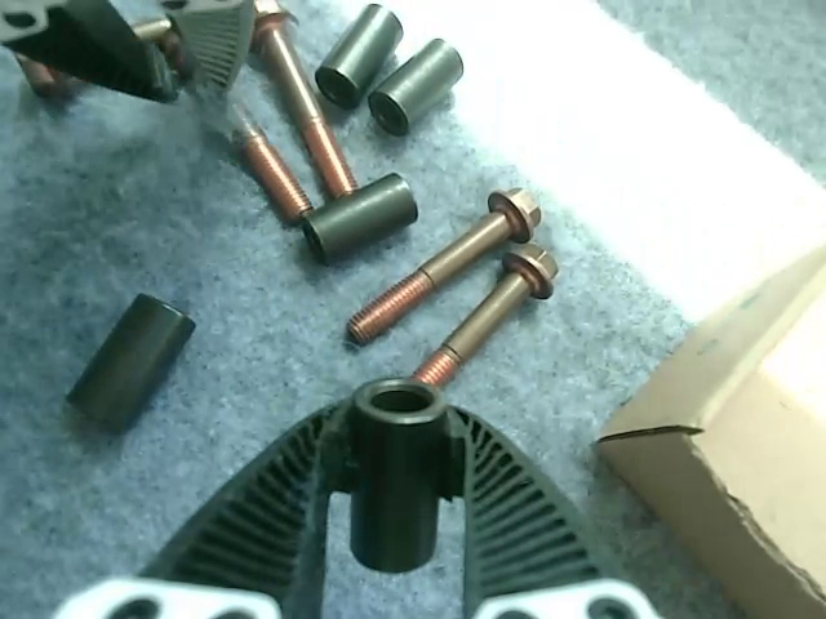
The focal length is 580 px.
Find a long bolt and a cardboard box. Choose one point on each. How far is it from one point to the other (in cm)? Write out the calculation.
Long bolt: at (514, 216), depth ≈ 19.2 cm
Cardboard box: at (750, 515), depth ≈ 13.7 cm
Gap in the image plane ≈ 9.2 cm
Depth gap = 19.2 − 13.7 = 5.5 cm
Total distance = √(gap in the image plane² + depth gap²) = √(9.2² + 5.5²) = 10.7 cm
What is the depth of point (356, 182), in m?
0.199
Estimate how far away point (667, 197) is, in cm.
22.2
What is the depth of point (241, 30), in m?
0.162
